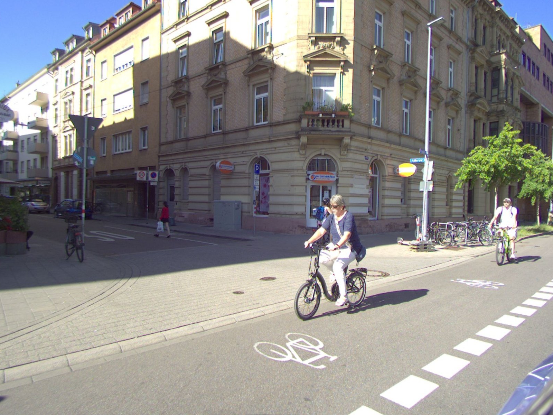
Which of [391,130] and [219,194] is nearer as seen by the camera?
[391,130]

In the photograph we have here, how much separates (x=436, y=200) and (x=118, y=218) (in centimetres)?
2185

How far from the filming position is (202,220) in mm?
20458

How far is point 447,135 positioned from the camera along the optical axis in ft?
75.7

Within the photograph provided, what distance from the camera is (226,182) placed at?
19291 millimetres

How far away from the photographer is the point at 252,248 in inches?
457

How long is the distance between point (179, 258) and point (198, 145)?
1283 centimetres

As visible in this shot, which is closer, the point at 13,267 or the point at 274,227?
the point at 13,267

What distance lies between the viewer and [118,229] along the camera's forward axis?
17.6 m

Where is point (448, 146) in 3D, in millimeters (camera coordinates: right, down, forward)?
(11338, -3866, 23066)

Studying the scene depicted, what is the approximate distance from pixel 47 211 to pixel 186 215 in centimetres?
1778

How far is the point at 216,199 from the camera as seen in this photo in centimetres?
1883

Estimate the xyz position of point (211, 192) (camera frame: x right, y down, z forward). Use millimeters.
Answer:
(-3939, -857, 20403)

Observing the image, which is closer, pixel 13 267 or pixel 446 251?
pixel 13 267

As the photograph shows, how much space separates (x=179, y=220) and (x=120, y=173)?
363 inches

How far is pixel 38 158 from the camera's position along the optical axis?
40.2 m

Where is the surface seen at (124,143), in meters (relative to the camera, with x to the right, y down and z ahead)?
(-13.10, -5.34, 29.09)

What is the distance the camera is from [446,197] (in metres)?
22.9

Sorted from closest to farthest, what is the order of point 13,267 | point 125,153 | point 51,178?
point 13,267 < point 125,153 < point 51,178

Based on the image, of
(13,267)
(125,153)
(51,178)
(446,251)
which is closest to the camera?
(13,267)

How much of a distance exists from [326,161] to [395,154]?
3857 millimetres

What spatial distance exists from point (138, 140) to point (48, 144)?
20.0 metres

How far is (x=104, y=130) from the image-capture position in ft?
95.1
